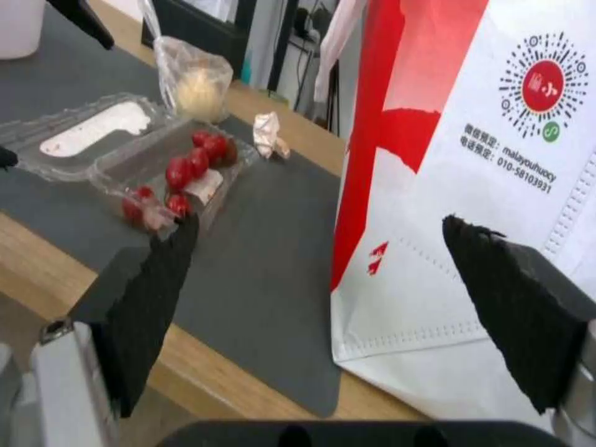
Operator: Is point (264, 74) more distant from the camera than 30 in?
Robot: yes
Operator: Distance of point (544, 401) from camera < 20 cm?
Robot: yes
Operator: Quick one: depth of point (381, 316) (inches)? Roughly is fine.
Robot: Its depth is about 9 in.
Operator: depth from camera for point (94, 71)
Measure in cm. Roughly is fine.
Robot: It's 46 cm away.
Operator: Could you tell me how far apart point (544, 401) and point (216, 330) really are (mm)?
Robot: Close to 201 mm.
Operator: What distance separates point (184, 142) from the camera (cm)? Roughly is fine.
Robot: It's 41 cm away.
